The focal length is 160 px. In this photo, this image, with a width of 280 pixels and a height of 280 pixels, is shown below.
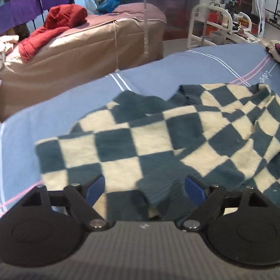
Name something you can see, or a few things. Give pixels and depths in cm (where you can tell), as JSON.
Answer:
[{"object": "teal-and-cream checked sweater", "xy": [163, 142], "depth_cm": 21.6}, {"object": "dark teal cuff", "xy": [159, 193]}, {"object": "blue striped bed sheet", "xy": [153, 70], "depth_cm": 35.3}]

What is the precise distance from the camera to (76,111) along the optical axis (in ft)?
0.912

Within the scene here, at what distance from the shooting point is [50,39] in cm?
66.0

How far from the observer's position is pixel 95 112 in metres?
0.253

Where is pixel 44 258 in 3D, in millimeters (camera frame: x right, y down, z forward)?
(-33, 41, 36)

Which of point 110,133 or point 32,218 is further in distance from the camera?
point 110,133

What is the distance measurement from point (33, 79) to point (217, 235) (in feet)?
3.285

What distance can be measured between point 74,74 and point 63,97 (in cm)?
66.1

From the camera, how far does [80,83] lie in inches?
35.71

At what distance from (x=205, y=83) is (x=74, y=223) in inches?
14.19

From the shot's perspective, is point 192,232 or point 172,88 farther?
point 172,88

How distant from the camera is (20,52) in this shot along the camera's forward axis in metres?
0.604

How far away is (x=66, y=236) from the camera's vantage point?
0.049 meters

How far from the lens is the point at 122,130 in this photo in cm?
22.3

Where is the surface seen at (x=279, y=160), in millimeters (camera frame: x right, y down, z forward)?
(248, 38, 204)

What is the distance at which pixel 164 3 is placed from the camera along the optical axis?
2457mm

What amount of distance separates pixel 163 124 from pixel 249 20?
4.362 feet

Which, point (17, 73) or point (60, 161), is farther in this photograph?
point (17, 73)
